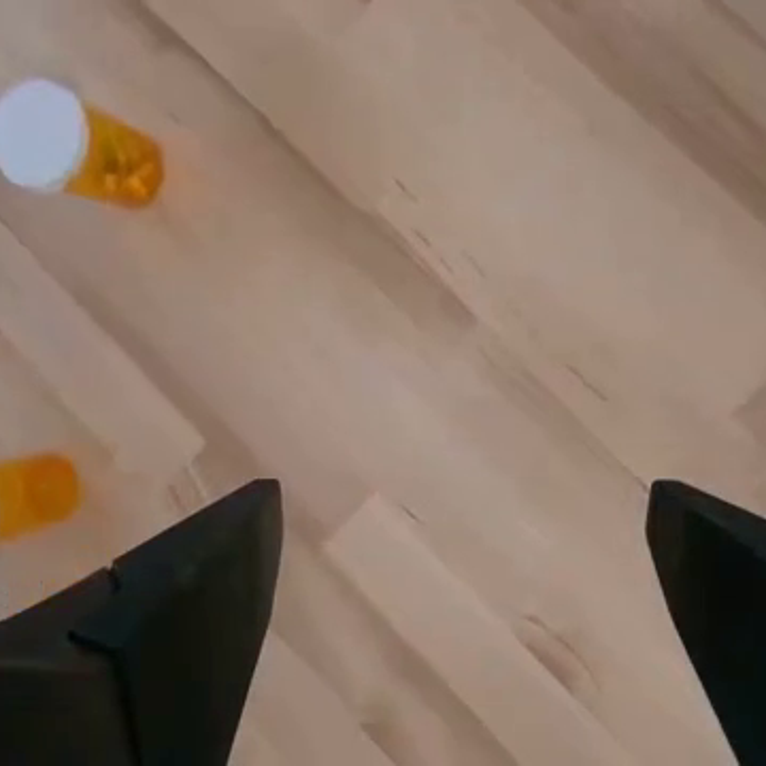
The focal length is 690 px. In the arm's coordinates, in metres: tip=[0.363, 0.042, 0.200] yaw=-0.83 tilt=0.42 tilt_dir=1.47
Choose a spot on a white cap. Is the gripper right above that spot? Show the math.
White cap: at (41, 130)
Spot straight below the gripper: (563, 406)
Offset right in the image ~ -0.212 m
Offset up in the image ~ 0.117 m
Image right, in the arm's axes = (cos(yaw), sin(yaw)) = (cos(-0.83), sin(-0.83)) = (0.675, -0.738)
Image up, in the arm's axes = (-sin(yaw), cos(yaw)) = (0.738, 0.675)
Move = offset right * image right + offset up * image up = -0.212 * (0.675, -0.738) + 0.117 * (0.738, 0.675) = (-0.057, 0.235) m
New position = tip + move = (0.363, 0.042) + (-0.057, 0.235) = (0.306, 0.277) m
Distance to move = sqrt((-0.057)**2 + 0.235**2) = 0.242 m
Lined up (within 0.02 m)? 0.242 >= 0.02, so no
